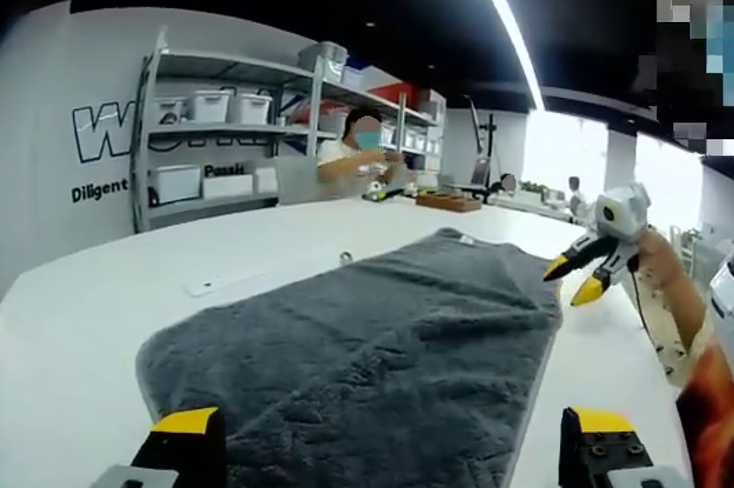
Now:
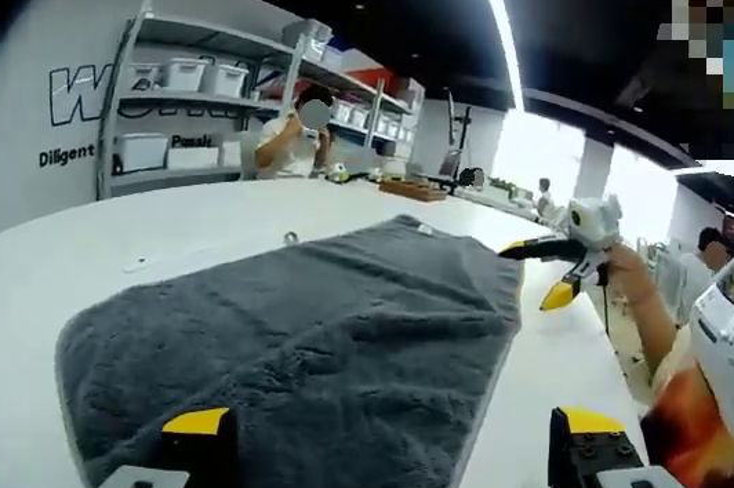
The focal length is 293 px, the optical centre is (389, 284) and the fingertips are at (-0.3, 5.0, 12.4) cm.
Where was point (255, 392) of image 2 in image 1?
[346, 386]
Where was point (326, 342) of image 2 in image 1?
[400, 343]
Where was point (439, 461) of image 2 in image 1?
[503, 432]
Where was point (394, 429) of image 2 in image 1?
[464, 409]
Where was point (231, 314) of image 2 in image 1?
[308, 327]
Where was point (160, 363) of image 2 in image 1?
[251, 370]
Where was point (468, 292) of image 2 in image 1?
[513, 294]
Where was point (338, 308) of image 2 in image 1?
[403, 315]
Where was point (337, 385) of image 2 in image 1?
[412, 377]
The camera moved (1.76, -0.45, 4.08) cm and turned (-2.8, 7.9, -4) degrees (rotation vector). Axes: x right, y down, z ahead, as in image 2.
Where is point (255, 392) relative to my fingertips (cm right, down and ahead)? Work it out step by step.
In image 1: (346, 386)
Lens distortion: too large to triangulate
Estimated depth ≈ 16.2 cm
Right of the camera ≈ -8.4 cm
Down from the camera ≈ 6.8 cm
From the fingertips = (right, down, depth) - fingertips = (-8.4, 6.8, 16.2) - (-0.3, 5.0, 12.4) = (-8.1, 1.8, 3.8) cm
Between the fingers? no
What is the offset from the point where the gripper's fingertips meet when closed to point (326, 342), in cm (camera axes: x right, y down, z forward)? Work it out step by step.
In image 1: (400, 343)
Lens distortion: small
With the camera's turn undone = (400, 343) rotated by (2.8, -7.9, 4) degrees = (356, 328)
Shift in x = 356 - 326 = 30 px
Pixels from centre = 356 - 389 = -33 px
Depth = (focal length * move right - pixels from centre * move ahead) / shift = (293 * 1.76 - (-33) * 4.08) / 30 = (515.68 - (-134.64)) / 30 = 650.32 / 30 = 21.7 cm
Right of the camera ≈ -4.8 cm
Down from the camera ≈ 4.4 cm
From the fingertips = (right, down, depth) - fingertips = (-4.8, 4.4, 21.7) - (-0.3, 5.0, 12.4) = (-4.5, -0.6, 9.3) cm
Between the fingers? no
